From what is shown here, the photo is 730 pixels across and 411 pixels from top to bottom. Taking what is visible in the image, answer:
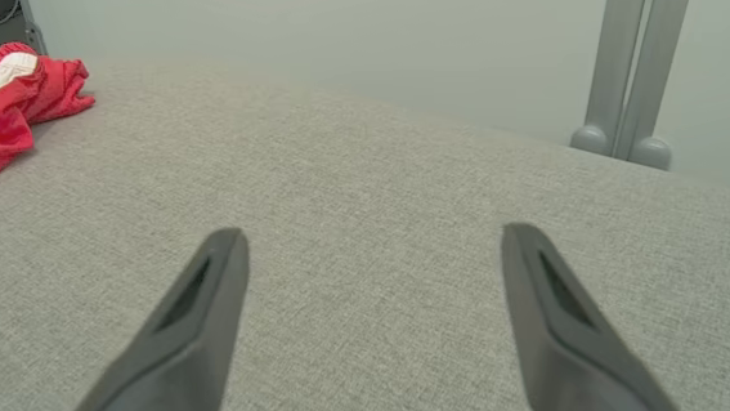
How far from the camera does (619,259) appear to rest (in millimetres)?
303

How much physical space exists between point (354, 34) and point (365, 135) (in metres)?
0.441

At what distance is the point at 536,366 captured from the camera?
3.42 inches

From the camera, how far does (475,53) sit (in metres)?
0.754

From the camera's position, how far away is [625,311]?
0.272m

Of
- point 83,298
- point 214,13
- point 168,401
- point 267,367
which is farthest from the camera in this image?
point 214,13

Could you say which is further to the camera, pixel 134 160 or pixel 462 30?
pixel 462 30

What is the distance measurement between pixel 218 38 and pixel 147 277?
719mm

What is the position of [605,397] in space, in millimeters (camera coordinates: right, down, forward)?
(28, 22, 75)

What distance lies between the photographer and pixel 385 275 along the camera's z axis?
292mm

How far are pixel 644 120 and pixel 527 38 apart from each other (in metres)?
0.156

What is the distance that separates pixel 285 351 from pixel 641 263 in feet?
0.557

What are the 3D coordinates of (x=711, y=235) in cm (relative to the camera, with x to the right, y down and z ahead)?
(17.5, 1.5, 32.6)

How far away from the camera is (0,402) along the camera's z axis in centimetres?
24.0

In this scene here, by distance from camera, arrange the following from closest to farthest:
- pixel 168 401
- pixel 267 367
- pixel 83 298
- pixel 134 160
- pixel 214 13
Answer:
pixel 168 401 < pixel 267 367 < pixel 83 298 < pixel 134 160 < pixel 214 13

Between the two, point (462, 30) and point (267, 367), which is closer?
point (267, 367)

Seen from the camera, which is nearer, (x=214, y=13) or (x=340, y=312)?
(x=340, y=312)

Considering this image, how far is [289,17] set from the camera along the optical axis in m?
0.864

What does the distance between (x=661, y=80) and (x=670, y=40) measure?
0.141 feet

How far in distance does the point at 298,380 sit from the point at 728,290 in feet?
0.632

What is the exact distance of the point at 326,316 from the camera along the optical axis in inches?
10.66

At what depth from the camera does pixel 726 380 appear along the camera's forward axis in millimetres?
239

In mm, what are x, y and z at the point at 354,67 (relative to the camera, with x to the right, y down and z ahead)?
(-14, -184, 850)
